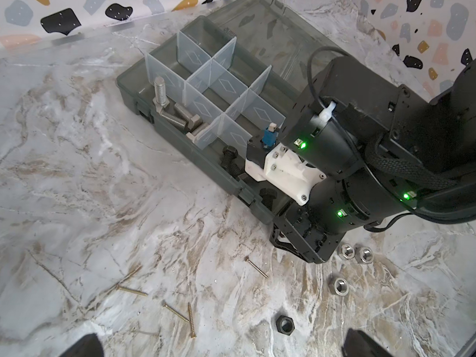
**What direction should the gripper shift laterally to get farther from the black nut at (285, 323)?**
Left.

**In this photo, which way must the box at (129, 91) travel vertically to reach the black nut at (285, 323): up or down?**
Down.

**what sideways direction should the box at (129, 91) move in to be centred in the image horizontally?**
Right.

